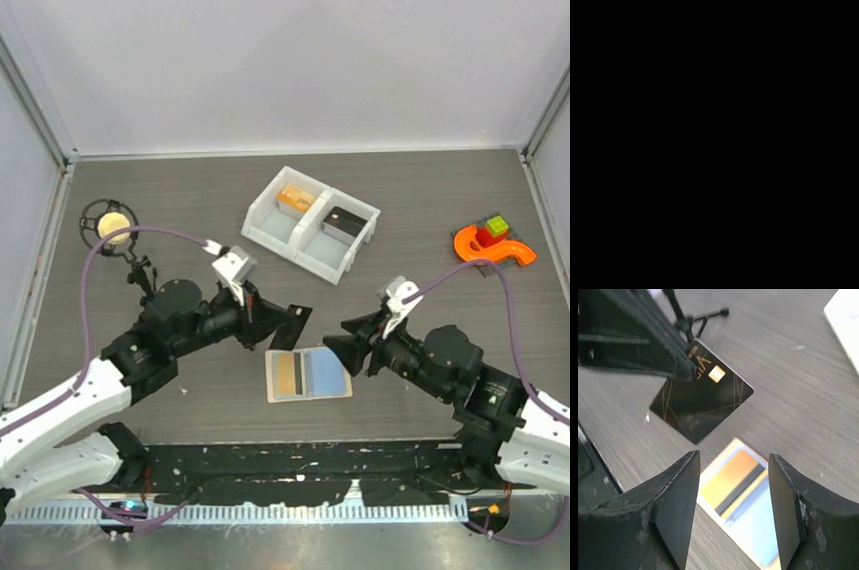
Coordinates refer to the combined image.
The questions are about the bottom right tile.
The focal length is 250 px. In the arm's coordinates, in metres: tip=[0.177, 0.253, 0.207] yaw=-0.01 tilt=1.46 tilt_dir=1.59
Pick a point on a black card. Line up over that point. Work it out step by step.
Black card: at (701, 401)
Going straight down, the gripper lands at: (772, 527)
Error right in the picture ≈ -0.028 m
Error up in the picture ≈ 0.055 m
Picture right, in the arm's axes = (cos(yaw), sin(yaw)) = (cos(-0.01), sin(-0.01)) = (1.000, -0.010)
Picture up, in the arm's axes = (-sin(yaw), cos(yaw)) = (0.010, 1.000)
Move = error right · picture right + error up · picture up = -0.028 · (1.000, -0.010) + 0.055 · (0.010, 1.000) = (-0.027, 0.055) m
Goal = tip + move = (0.177, 0.253) + (-0.027, 0.055) = (0.150, 0.308) m
Length of the move = √((-0.027)² + 0.055²) = 0.061 m
Lined up to begin with (within 0.02 m)? 0.061 ≥ 0.02, so no
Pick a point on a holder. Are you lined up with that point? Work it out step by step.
Holder: at (753, 514)
Going straight down, the gripper lands at: (772, 527)
Error right in the picture ≈ -0.021 m
Error up in the picture ≈ 0.016 m
Picture right, in the arm's axes = (cos(yaw), sin(yaw)) = (cos(-0.01), sin(-0.01)) = (1.000, -0.010)
Picture up, in the arm's axes = (-sin(yaw), cos(yaw)) = (0.010, 1.000)
Move = error right · picture right + error up · picture up = -0.021 · (1.000, -0.010) + 0.016 · (0.010, 1.000) = (-0.021, 0.016) m
Goal = tip + move = (0.177, 0.253) + (-0.021, 0.016) = (0.156, 0.269) m
Length of the move = √((-0.021)² + 0.016²) = 0.026 m
Lined up (within 0.02 m)? 0.026 ≥ 0.02, so no
